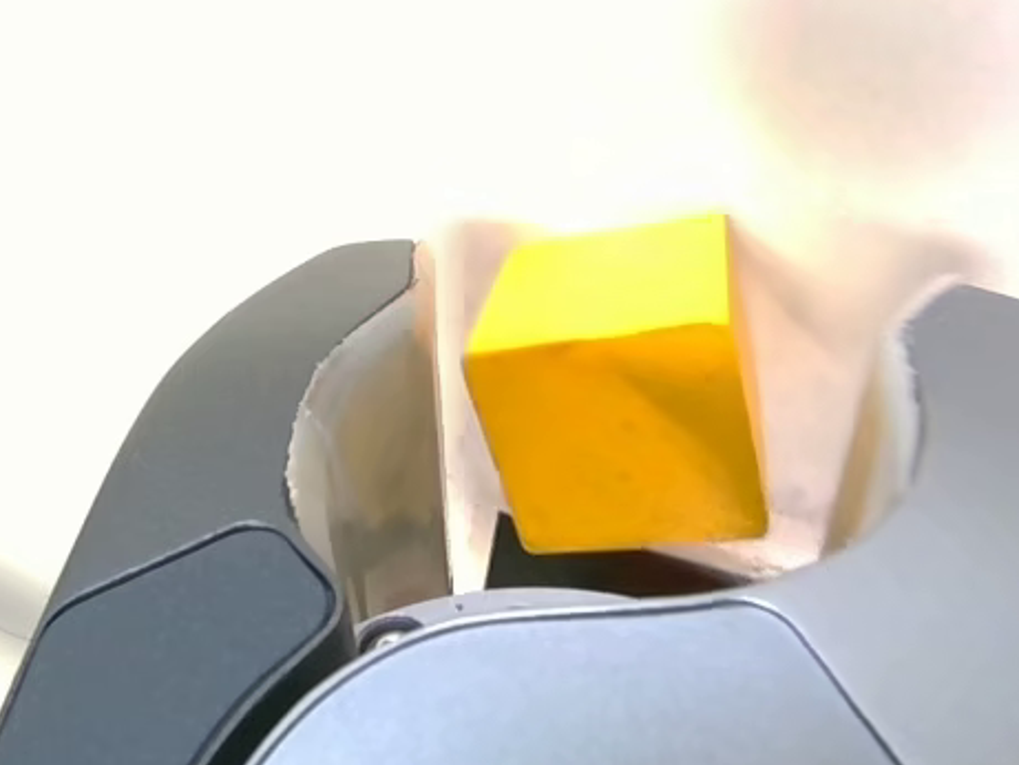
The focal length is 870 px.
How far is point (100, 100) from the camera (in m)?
0.175
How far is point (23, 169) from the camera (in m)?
0.188
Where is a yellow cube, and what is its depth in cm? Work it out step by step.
Location: (622, 379)
Opposite edges: (476, 410), (748, 374)
Span in the image = √((748 − 476)² + (410 − 374)²) = 274 px
Physical span ≈ 3.8 cm
Depth = focal length × physical span / span in the image = 870 × 3.8 / 274 = 12.1 cm
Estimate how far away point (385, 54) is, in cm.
15.4
